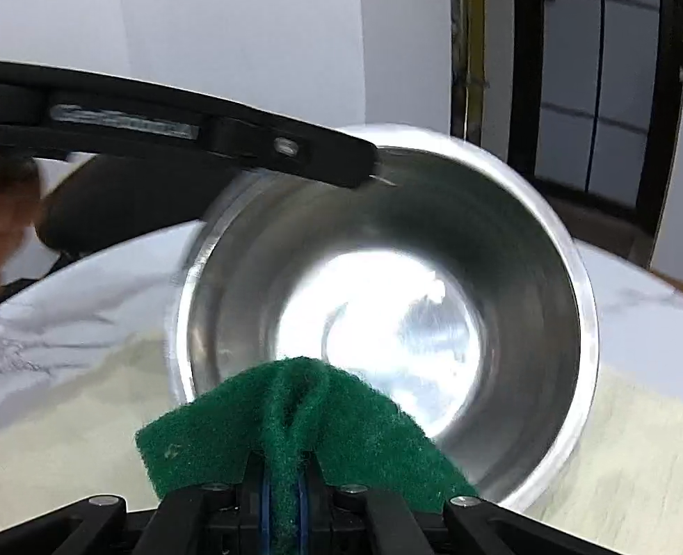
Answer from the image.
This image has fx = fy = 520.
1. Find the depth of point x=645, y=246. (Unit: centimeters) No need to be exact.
about 193 centimeters
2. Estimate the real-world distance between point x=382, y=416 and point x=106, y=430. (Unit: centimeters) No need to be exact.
about 17 centimeters
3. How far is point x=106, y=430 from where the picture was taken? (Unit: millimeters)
about 225 millimeters
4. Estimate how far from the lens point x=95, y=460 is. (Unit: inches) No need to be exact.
about 8 inches
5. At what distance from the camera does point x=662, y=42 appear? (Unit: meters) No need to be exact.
about 1.65 meters
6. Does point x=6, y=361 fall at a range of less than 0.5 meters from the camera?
yes
